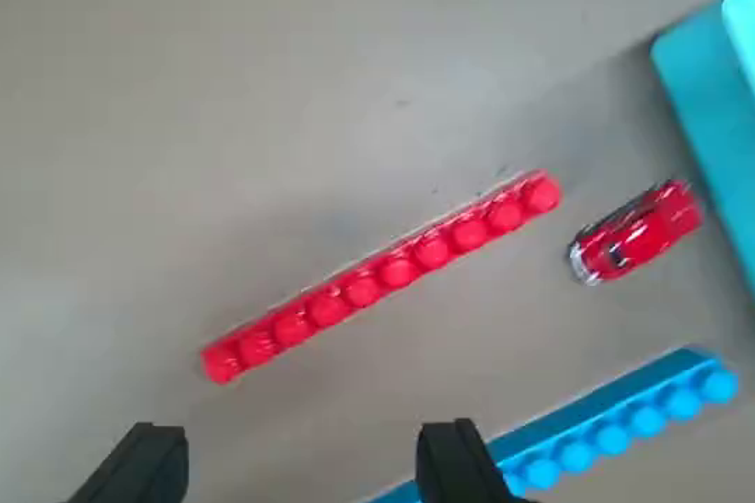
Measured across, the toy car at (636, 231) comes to 5.0 centimeters.
